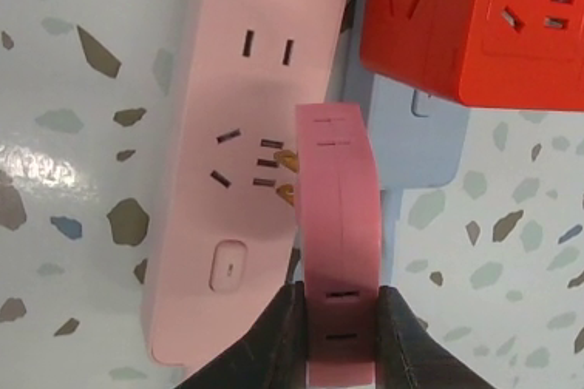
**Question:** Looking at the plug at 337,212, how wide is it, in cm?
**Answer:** 1.7 centimetres

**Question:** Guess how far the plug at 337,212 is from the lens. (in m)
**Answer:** 0.125 metres

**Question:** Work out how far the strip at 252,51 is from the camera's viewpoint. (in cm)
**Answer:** 18.1 centimetres

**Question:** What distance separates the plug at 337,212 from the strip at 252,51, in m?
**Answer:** 0.079 metres

